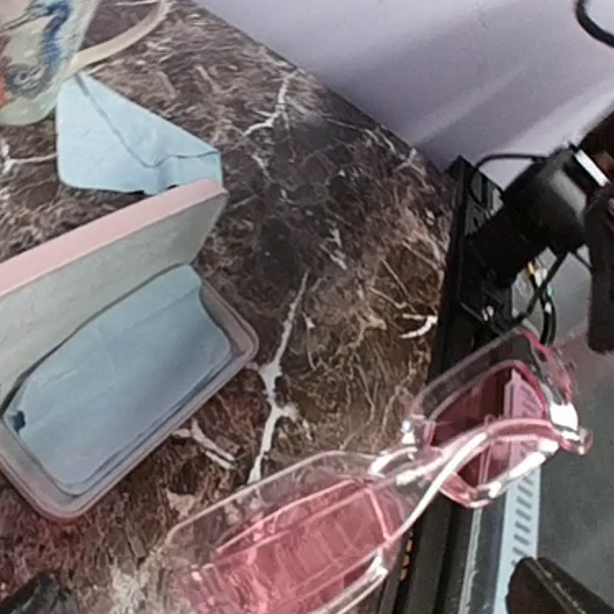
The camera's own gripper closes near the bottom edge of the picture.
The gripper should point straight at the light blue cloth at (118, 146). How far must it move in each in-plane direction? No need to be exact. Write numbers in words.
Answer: One hundred twenty-six millimetres left, thirty-four millimetres up.
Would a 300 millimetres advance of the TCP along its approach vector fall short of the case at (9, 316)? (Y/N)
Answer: N.
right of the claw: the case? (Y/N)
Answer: N.
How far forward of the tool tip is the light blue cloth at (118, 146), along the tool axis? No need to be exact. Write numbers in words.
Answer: Three hundred thirty-nine millimetres.
